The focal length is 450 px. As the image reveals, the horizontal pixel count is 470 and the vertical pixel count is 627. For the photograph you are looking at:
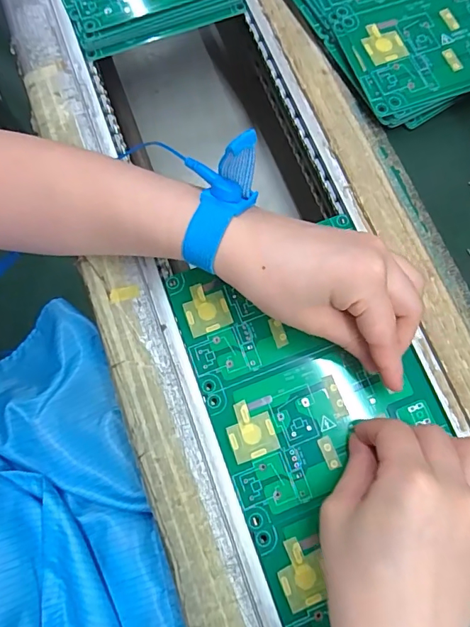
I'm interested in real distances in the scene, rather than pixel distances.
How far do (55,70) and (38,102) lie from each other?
0.030m

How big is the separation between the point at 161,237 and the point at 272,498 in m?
0.170

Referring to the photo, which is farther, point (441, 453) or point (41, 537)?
point (41, 537)

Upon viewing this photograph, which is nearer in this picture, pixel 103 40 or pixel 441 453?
pixel 441 453

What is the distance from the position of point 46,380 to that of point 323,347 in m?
0.275

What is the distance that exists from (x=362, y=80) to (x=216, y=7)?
0.147 meters

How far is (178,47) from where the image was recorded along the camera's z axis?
48.8 centimetres

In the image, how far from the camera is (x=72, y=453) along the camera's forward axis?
43.0 cm

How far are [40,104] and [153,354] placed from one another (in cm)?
20.9

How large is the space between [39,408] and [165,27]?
34.8 cm

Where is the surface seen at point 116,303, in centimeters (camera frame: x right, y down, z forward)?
(-7.6, -0.8, 30.0)

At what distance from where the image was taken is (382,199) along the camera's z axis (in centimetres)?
30.3

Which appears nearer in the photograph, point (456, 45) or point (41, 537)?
point (456, 45)

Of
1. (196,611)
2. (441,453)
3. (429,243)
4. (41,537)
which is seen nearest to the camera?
(441,453)

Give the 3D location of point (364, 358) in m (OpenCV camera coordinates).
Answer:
(0.075, 0.025, 0.257)

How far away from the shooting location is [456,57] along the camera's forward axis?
11.85 inches

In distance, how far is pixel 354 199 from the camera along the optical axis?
0.308 metres

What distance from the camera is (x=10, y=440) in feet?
1.343

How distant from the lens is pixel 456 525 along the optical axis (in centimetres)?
19.7

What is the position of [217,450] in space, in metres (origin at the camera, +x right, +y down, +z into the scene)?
(-0.010, 0.083, 0.281)

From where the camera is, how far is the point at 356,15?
311 millimetres

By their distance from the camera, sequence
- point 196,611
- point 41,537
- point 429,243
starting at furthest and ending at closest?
point 41,537, point 429,243, point 196,611

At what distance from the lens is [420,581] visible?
0.628 ft
